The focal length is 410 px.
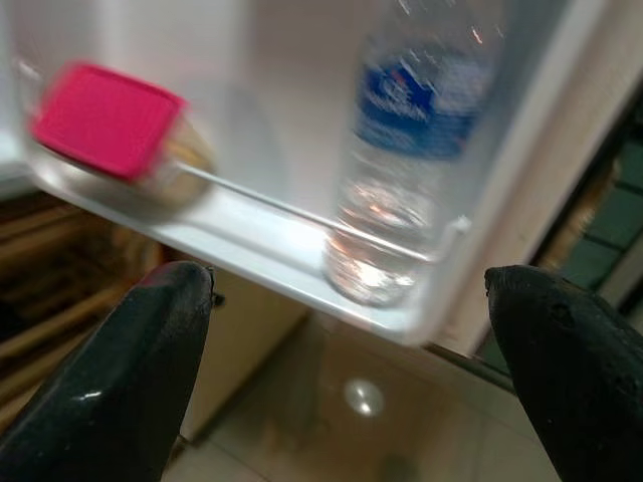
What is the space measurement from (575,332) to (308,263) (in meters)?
0.178

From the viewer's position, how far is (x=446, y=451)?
87.2 cm

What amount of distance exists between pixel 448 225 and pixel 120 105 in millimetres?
190

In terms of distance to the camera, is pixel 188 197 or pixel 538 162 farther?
pixel 188 197

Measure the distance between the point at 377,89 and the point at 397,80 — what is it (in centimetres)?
1.0

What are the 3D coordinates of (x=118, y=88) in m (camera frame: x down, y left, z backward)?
(-0.085, 0.116, -0.230)

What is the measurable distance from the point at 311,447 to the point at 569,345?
880mm

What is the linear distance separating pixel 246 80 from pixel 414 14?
0.396 feet

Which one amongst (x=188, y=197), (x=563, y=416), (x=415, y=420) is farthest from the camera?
(x=415, y=420)

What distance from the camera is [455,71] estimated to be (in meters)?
0.156

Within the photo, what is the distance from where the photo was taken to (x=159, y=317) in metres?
0.068

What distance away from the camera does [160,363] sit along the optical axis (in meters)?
0.066

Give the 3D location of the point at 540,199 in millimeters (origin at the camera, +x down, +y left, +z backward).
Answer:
(-19, -109, -199)

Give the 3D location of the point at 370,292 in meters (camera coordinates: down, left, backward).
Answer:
(0.030, -0.027, -0.222)

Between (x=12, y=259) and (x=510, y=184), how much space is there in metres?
0.389

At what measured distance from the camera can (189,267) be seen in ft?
0.283

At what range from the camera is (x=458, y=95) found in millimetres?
160

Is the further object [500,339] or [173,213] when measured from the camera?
[173,213]

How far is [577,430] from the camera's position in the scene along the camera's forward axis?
66 mm

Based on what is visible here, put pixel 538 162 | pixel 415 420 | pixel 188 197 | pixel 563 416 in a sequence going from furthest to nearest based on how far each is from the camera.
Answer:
1. pixel 415 420
2. pixel 188 197
3. pixel 538 162
4. pixel 563 416

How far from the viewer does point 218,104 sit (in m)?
0.260

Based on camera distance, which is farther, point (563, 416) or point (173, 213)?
point (173, 213)

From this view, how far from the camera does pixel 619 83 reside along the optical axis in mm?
165
